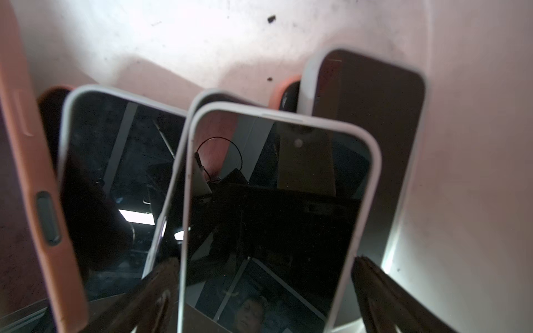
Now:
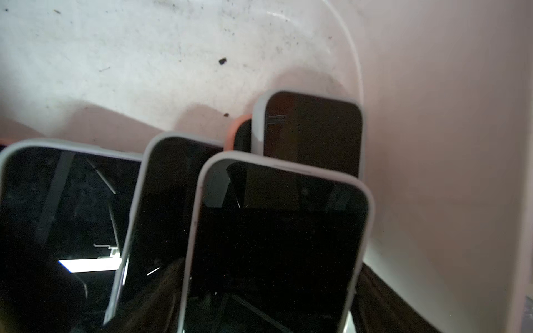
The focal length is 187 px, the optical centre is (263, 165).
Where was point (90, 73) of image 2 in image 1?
[144, 26]
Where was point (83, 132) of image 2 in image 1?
[135, 86]
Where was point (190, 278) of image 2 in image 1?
moved
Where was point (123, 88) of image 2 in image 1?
[172, 44]
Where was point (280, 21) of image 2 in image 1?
out of view
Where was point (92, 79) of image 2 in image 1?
[145, 33]
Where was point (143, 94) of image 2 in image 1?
[190, 51]
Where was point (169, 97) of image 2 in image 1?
[214, 56]
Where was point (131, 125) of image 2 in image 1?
[177, 82]
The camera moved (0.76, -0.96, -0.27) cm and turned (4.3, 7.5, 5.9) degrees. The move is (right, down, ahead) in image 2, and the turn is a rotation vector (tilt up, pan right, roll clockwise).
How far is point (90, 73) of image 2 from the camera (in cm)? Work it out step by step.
Same point in image 1: (144, 26)
Lens distortion: small, but non-square pixels can throw off triangulation
Depth by eye ≈ 10.0 cm
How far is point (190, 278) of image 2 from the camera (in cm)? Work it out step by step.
Same point in image 1: it moved, so can't triangulate
Depth by eye ≈ 7.9 cm
